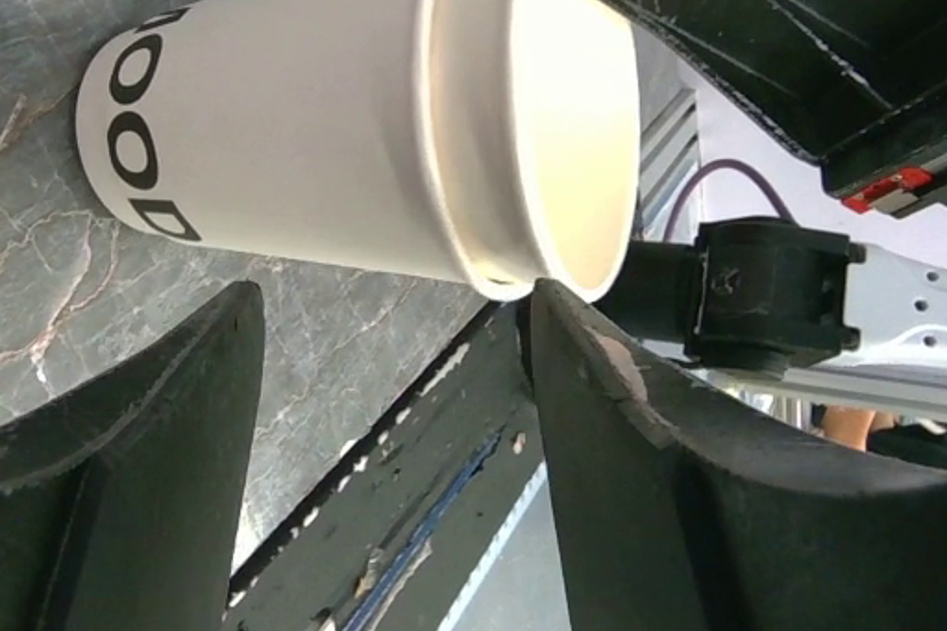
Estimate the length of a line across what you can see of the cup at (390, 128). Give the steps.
True span: about 14.2 cm
Edges: (94, 192), (637, 76)
Span in pixels = sqrt((637 - 94)^2 + (192 - 76)^2) = 555 px
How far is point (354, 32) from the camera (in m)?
0.149
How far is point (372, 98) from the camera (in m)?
0.144
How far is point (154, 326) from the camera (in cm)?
23.8
